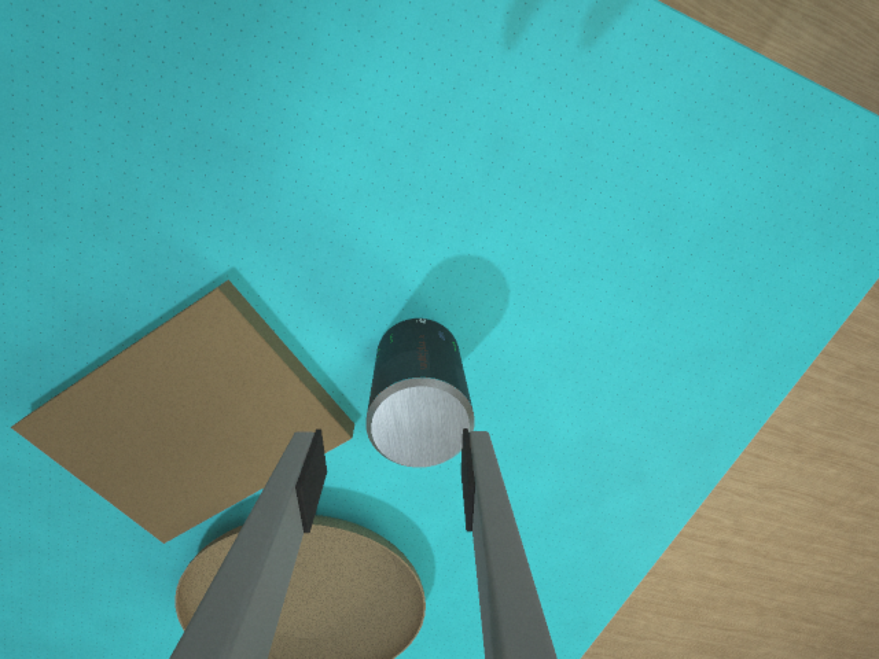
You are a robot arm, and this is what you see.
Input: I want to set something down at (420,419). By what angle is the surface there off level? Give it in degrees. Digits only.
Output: 0
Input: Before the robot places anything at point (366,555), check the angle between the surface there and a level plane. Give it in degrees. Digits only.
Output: 0
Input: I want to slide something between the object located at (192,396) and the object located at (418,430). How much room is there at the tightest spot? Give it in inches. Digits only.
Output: 2.2
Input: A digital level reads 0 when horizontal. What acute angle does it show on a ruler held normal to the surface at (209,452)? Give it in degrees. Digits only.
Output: 90
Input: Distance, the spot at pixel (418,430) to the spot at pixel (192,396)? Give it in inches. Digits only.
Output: 8.3
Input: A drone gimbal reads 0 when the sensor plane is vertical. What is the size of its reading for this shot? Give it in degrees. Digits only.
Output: 66
